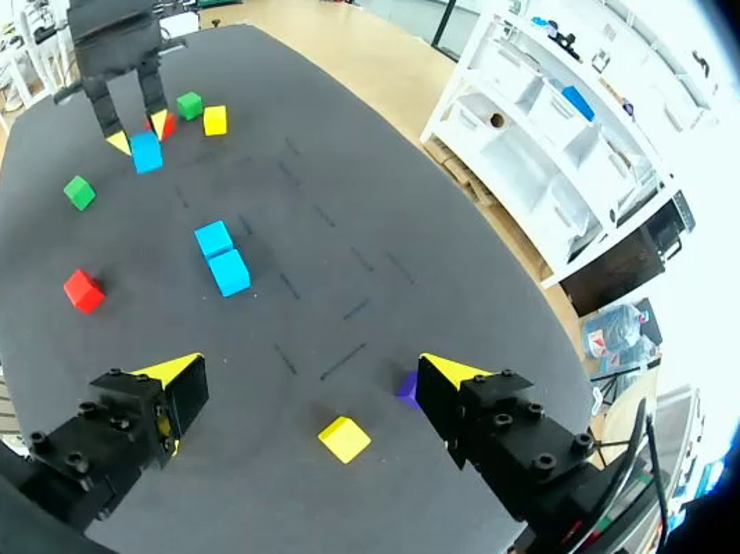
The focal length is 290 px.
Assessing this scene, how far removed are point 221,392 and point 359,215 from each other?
0.246 m

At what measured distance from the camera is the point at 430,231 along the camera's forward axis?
1.204ft

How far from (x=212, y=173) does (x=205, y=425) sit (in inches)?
11.32

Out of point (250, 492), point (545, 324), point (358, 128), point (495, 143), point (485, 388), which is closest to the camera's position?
point (485, 388)

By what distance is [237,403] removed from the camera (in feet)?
0.739

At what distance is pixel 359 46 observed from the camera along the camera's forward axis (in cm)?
203.2

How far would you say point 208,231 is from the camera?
0.816 ft

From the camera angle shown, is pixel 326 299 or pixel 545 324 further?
pixel 545 324

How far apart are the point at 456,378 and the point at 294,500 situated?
22.5 cm

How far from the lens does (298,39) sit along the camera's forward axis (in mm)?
1847

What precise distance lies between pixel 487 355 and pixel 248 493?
0.292 metres

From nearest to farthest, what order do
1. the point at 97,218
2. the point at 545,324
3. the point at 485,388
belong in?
the point at 485,388, the point at 97,218, the point at 545,324

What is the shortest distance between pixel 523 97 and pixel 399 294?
1342mm

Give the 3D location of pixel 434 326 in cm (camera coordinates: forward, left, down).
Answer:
(31.7, -7.2, 5.4)

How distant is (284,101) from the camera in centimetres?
39.6

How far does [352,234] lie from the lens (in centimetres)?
33.0

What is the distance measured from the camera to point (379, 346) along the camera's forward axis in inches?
11.36

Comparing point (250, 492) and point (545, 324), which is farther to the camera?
point (545, 324)

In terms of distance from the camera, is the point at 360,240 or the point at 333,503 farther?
the point at 360,240

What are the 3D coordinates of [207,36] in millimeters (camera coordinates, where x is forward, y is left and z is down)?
(442, 366, -582)

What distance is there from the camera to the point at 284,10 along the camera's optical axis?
7.096 ft

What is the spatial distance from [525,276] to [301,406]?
34.9 cm

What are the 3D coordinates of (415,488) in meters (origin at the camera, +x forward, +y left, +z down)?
(0.240, -0.055, 0.215)
